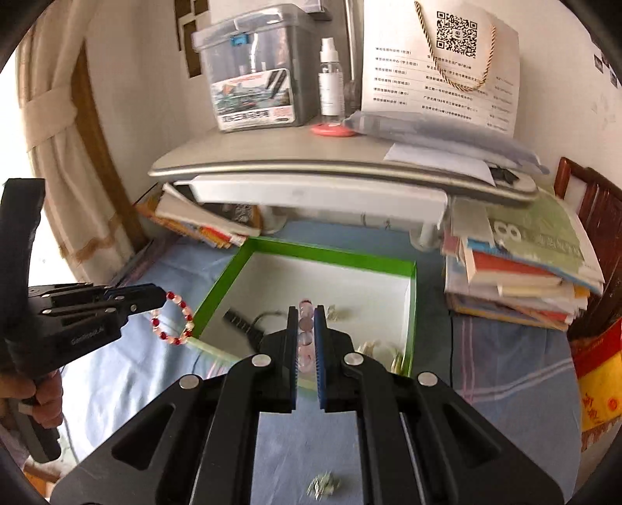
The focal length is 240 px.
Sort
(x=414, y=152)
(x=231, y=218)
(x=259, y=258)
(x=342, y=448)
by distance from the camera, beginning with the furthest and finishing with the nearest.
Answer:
1. (x=231, y=218)
2. (x=259, y=258)
3. (x=342, y=448)
4. (x=414, y=152)

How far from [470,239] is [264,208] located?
0.398 metres

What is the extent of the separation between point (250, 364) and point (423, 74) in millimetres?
342

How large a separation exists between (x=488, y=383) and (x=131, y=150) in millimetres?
825

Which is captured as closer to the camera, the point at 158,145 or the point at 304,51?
the point at 304,51

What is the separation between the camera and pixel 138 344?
1.070 feet

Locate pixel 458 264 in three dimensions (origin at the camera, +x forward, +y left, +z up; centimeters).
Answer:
(29.0, -21.2, -1.6)

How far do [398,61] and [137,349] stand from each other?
0.595 metres

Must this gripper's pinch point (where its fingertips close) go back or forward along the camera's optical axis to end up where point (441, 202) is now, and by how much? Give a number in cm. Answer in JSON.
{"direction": "forward", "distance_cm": 3.3}

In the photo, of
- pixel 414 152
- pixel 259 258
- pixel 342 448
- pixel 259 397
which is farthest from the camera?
pixel 259 258

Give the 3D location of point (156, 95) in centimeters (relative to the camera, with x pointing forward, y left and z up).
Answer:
(42.3, 38.8, 40.3)

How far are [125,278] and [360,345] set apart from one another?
1.738ft

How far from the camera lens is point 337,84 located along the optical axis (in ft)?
0.823

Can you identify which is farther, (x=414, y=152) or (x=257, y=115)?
(x=257, y=115)

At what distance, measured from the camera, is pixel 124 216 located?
424 millimetres

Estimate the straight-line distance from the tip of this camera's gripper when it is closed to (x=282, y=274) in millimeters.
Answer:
285

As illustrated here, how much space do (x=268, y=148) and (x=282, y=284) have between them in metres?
0.237

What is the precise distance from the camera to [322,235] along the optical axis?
516 millimetres

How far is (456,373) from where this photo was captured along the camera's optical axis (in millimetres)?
253

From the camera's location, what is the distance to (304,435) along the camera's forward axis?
229 mm

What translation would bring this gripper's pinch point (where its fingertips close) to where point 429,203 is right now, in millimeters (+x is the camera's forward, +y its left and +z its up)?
(38, -94, 75)

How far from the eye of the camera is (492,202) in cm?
15.6

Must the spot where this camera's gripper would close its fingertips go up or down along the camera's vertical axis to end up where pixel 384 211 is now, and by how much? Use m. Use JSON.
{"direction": "up", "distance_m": 0.070}

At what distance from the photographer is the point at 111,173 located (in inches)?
14.48

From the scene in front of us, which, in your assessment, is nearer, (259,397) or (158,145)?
(259,397)

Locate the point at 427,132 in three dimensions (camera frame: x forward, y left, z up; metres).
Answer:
(0.189, -0.115, 0.116)

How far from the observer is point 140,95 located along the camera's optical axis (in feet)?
1.267
